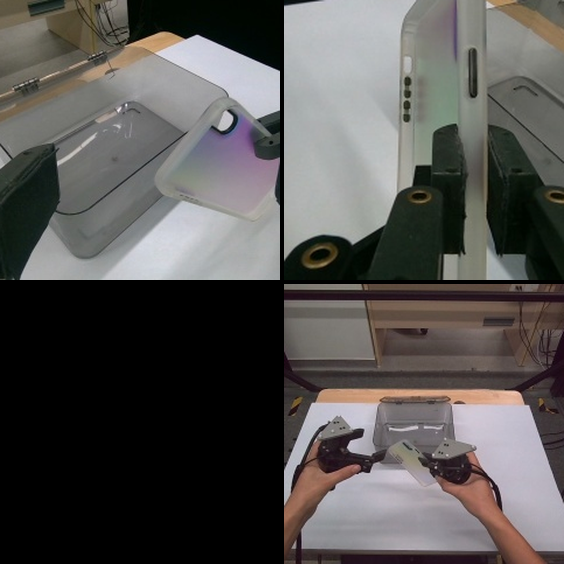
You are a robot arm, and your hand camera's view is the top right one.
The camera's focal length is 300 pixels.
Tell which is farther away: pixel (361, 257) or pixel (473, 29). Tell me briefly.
Of pixel (361, 257) and pixel (473, 29), the more distant from the viewpoint is pixel (473, 29).
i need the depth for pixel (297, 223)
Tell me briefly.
The distance between the lens and pixel (297, 223) is 222 mm.
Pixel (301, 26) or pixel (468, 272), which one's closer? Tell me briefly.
Looking at pixel (468, 272) and pixel (301, 26), the camera sits closer to pixel (468, 272).
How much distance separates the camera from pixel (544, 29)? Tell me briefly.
In this image, the depth of pixel (544, 29) is roughly 315 mm.
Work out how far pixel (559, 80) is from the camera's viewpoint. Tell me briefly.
Along the camera's viewing axis, pixel (559, 80) is 357 mm out.
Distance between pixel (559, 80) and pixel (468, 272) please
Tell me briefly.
The vector from pixel (559, 80) to pixel (468, 272) has a length of 337 mm.
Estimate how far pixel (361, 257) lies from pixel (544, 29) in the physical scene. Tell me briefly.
Pixel (544, 29) and pixel (361, 257) sit about 327 mm from each other.
